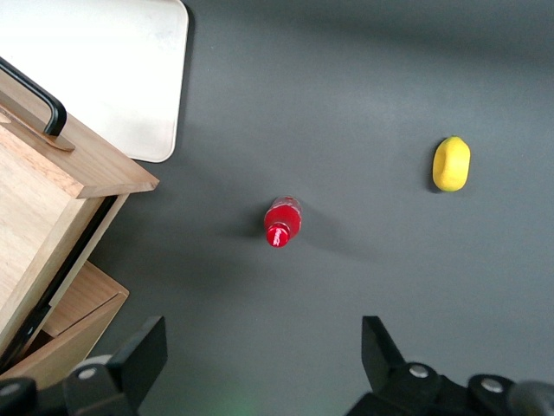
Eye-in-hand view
So how much further back is pixel column 389, row 15 than the drawer at column 43, row 198, then? approx. 13.3 cm
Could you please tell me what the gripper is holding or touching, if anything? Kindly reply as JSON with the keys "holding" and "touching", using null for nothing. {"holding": null, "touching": null}
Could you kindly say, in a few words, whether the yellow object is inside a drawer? No, it isn't.
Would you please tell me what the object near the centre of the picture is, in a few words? A small red bottle
What distance separates the drawer at column 43, row 198 from pixel column 479, row 152? approx. 63.0 cm
